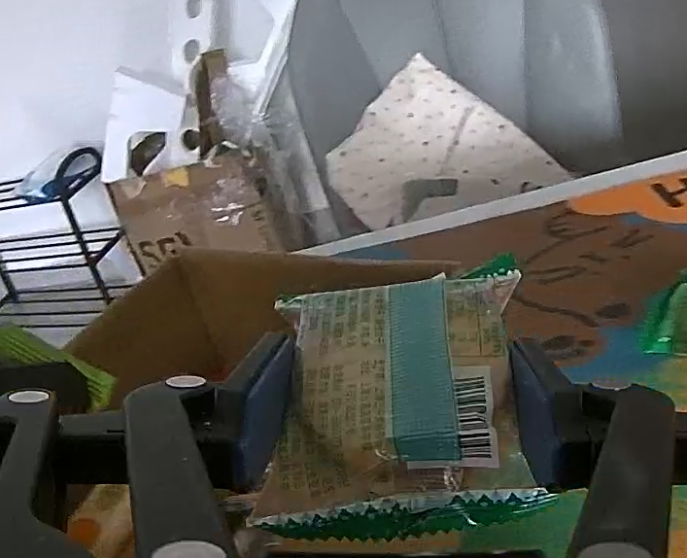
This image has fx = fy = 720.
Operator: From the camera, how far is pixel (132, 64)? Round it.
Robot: roughly 191 centimetres
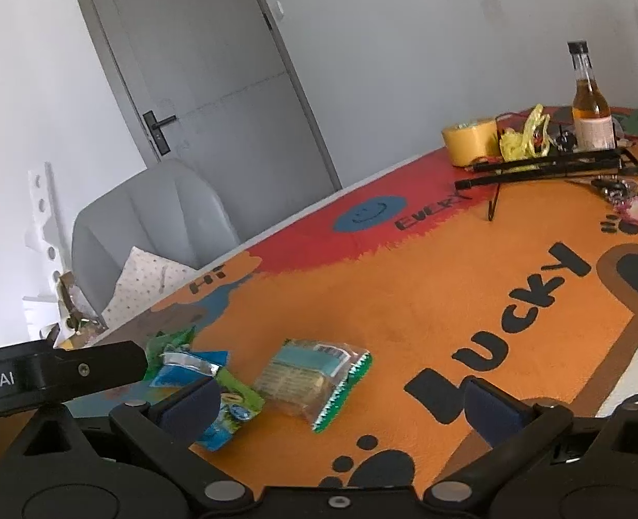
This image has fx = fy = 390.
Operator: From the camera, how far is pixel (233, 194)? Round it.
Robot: roughly 194 centimetres
